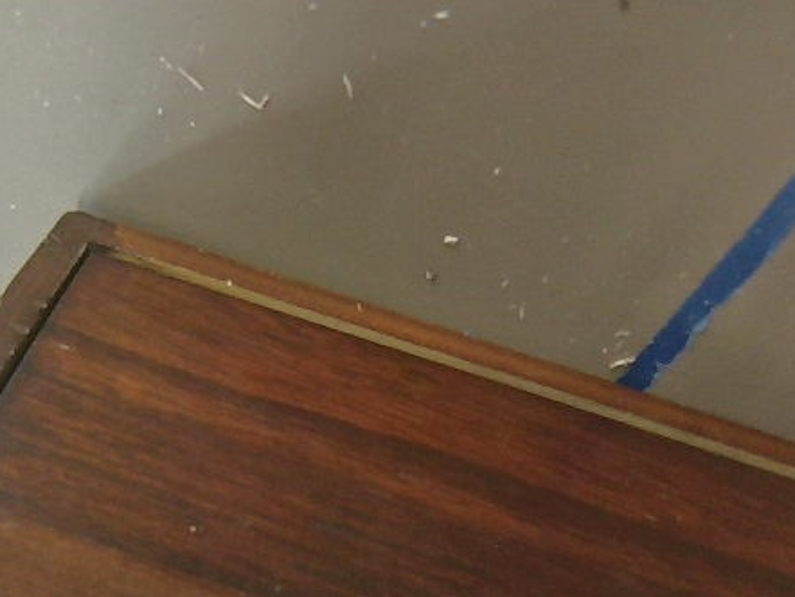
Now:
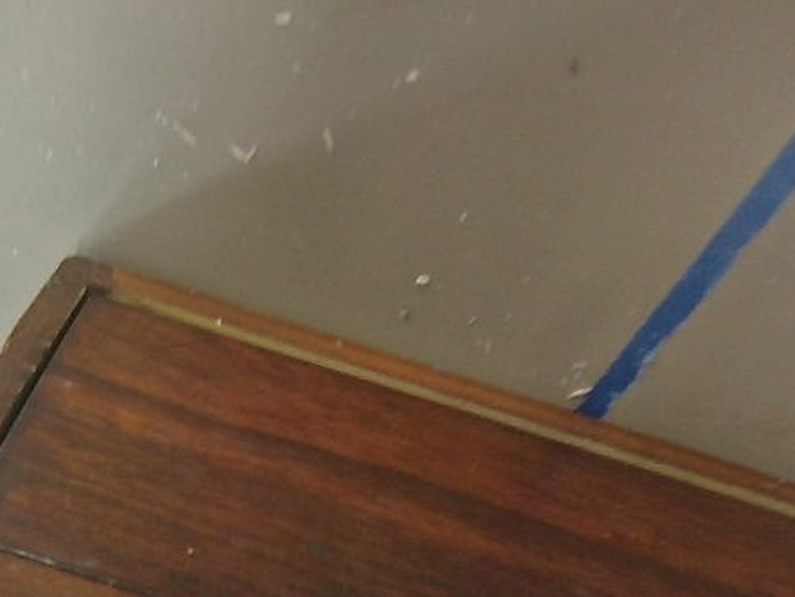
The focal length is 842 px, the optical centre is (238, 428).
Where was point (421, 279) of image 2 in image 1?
[449, 239]
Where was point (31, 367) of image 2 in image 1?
[24, 330]
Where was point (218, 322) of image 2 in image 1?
[228, 284]
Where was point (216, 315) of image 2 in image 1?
[227, 276]
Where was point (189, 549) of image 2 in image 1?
[192, 526]
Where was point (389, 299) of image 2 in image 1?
[415, 258]
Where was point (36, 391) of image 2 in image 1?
[29, 354]
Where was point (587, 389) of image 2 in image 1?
[630, 359]
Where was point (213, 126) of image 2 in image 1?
[223, 64]
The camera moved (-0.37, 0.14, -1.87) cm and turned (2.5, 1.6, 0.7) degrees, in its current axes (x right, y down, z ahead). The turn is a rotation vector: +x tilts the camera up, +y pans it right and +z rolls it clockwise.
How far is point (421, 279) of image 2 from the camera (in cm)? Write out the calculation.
Same point in image 1: (449, 239)
Lens distortion: small
With the camera's turn undone = (449, 239) rotated by (-2.5, -1.6, -0.7) degrees = (420, 276)
Disparity in y = 276 - 279 = -3 px, too small to triangulate
Estimated depth ≈ 25.9 cm
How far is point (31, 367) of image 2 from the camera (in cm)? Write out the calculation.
Same point in image 1: (24, 330)
Lens distortion: small
With the camera's turn undone = (24, 330) rotated by (-2.5, -1.6, -0.7) degrees = (-1, 369)
Disparity in x = -1 - 31 = -32 px
Pixels from centre = -1 - 238 = -239 px
Depth = (focal length * move right - pixels from centre * move ahead) / disparity = (842 * (-0.37) - (-239) * (-1.87)) / (-32) = (-311.54 - 446.93) / (-32) = -758.47 / (-32) = 23.7 cm
